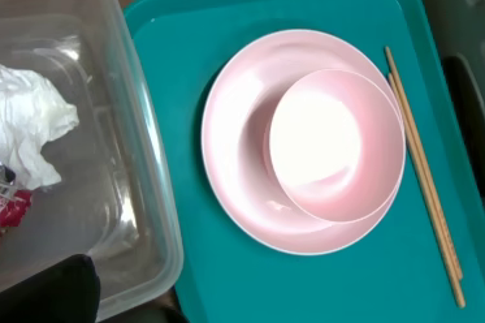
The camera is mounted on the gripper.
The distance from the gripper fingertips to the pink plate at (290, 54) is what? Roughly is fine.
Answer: Distance is 28 cm.
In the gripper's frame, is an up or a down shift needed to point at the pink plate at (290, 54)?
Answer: It's down in the gripper's frame.
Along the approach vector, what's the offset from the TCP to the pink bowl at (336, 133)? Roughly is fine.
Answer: 26 cm.
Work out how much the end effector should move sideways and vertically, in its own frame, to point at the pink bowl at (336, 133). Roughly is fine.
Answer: Move the gripper 3 cm to the right and 10 cm down.
